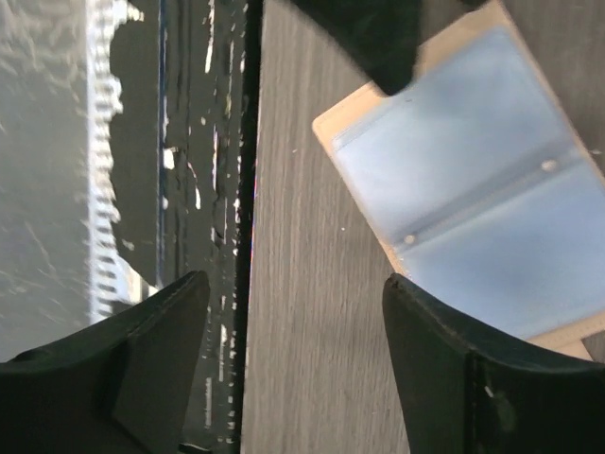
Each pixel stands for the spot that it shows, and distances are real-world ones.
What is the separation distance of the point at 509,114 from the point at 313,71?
0.340 ft

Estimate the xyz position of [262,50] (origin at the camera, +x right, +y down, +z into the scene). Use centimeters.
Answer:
(-2.4, -10.3, 23.9)

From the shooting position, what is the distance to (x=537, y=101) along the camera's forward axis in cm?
18.3

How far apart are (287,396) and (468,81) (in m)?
0.21

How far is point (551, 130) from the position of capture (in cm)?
18.2

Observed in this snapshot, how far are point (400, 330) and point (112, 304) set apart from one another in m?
0.25

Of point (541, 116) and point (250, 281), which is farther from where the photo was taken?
point (250, 281)

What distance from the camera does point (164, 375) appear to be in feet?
0.34

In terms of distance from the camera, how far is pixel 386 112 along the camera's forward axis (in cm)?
20.9

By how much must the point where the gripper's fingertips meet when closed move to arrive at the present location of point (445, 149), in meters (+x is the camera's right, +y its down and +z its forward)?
(0.073, -0.057, 0.049)

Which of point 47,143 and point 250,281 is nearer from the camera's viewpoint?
point 250,281

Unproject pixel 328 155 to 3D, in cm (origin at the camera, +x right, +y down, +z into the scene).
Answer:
(1.4, -4.0, 23.0)

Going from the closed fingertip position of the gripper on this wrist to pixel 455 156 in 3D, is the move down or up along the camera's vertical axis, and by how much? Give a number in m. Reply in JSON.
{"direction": "up", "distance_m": 0.054}

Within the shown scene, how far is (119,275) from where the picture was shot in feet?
0.97

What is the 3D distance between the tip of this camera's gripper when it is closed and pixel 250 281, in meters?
0.12

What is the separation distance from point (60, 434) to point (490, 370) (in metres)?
0.07

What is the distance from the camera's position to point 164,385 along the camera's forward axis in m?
0.10

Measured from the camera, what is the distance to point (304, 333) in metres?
0.25

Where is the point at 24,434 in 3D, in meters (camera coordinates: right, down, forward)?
(-0.039, 0.029, 0.056)

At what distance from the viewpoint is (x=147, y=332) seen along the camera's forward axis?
0.302 ft

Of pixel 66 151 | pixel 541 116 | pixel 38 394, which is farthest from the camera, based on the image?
pixel 66 151

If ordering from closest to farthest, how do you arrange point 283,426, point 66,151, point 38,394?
point 38,394, point 283,426, point 66,151

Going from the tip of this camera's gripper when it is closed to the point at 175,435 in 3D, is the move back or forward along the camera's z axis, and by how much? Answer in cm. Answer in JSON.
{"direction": "back", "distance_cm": 3.7}

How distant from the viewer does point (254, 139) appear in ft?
0.82

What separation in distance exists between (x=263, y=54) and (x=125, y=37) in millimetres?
102

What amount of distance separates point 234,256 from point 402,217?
0.11 metres

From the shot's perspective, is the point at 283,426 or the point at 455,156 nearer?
the point at 455,156
